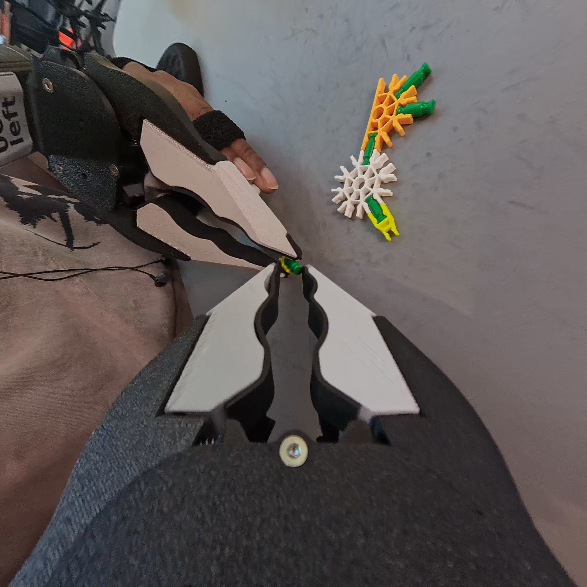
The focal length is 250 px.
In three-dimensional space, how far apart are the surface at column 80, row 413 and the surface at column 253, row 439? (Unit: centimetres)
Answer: 12.9
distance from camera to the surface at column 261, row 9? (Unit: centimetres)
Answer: 21.1
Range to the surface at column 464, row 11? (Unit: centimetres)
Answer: 11.7
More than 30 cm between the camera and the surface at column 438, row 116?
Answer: No.
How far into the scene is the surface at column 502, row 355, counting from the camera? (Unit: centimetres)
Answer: 10.5
